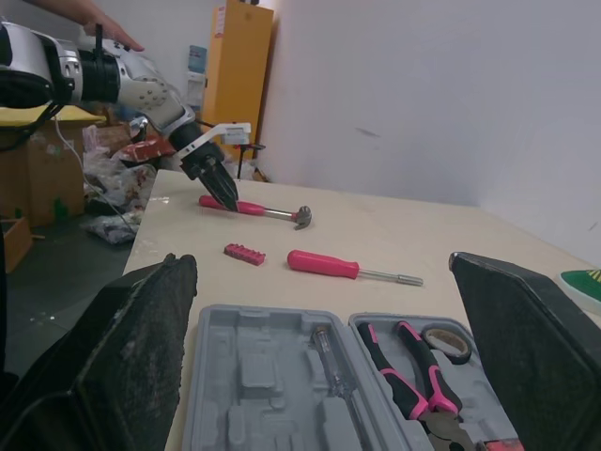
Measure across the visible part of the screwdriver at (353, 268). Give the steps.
True span ≈ 17.0 cm
Edge pixels: (287, 258), (421, 279)
Span in pixels = sqrt((421 - 287)^2 + (279 - 258)^2) = 136 px
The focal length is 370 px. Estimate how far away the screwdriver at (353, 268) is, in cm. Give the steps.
Distance from the camera = focal length * true span / span in pixels = 370 * 17.0 / 136 = 46.2 cm
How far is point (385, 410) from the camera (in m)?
0.23
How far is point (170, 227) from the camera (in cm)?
46.3
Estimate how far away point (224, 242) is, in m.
0.46
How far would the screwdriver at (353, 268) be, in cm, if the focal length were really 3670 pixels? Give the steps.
Distance from the camera = focal length * true span / span in pixels = 3670 * 17.0 / 136 = 458.8 cm
